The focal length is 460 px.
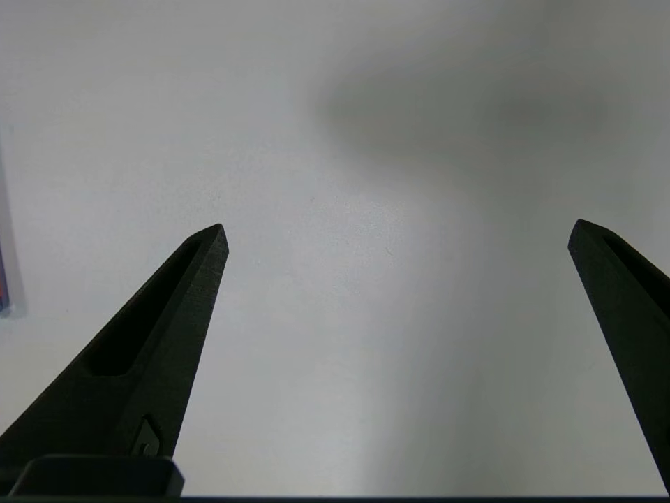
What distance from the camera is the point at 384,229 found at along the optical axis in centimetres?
22.0

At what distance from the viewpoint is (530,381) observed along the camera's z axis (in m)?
0.232

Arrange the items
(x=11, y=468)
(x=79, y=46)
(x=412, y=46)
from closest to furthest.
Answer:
(x=11, y=468)
(x=412, y=46)
(x=79, y=46)

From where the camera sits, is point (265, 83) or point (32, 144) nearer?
point (265, 83)

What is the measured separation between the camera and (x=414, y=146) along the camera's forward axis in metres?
0.207

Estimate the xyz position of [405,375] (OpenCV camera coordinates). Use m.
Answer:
(0.038, 0.066, 0.241)

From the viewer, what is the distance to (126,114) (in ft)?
0.728

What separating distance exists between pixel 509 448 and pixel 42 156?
0.288 meters

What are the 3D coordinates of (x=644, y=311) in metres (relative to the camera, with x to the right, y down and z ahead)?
(0.062, 0.012, 0.086)

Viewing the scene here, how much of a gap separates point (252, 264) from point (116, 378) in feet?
0.521

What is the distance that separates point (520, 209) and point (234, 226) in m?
0.138

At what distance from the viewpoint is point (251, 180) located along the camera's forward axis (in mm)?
223

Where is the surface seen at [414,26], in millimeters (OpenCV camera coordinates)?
(34, -95, 192)

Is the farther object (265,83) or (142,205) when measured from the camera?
(142,205)

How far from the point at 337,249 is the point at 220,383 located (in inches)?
4.16

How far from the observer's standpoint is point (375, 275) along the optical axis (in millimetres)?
228

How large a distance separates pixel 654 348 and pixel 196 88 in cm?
20.3

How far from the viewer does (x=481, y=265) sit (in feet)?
0.715

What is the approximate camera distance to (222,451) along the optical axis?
273 mm

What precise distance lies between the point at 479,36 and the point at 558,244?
0.100m

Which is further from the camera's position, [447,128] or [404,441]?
[404,441]

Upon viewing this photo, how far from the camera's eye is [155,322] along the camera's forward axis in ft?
0.298

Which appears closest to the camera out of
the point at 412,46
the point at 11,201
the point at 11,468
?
the point at 11,468
